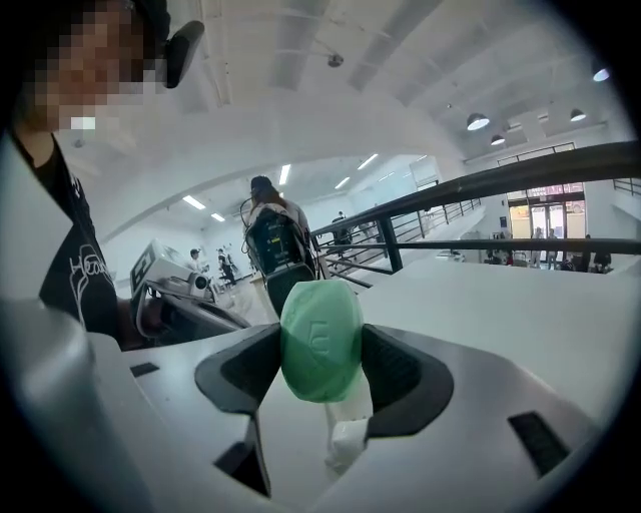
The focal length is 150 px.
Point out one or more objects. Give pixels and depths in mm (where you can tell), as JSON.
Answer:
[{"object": "backpack", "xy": [276, 241]}, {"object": "soap", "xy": [322, 340], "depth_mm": 81}]

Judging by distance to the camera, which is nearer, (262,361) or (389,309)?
(262,361)

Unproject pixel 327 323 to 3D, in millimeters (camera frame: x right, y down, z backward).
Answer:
(4, 41, -84)

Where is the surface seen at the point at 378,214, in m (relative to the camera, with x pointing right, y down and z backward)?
(0.338, -0.228, -0.835)

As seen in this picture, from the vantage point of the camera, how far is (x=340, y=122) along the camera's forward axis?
2320 millimetres

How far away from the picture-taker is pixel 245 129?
182.1 cm

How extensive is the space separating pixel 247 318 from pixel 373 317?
295.0 centimetres

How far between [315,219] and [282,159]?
11.293 ft

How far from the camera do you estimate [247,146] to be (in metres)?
1.91

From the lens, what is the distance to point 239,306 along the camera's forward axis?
332.1cm

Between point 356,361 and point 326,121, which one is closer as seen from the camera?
point 356,361

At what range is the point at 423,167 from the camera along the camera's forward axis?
467.6 centimetres

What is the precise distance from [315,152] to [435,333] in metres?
2.83

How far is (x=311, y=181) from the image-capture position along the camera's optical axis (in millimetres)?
5160

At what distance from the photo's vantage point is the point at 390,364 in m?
0.07

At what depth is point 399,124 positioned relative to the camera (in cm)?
278.8

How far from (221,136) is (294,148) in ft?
3.88

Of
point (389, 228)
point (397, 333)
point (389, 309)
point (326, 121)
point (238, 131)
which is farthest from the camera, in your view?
point (326, 121)
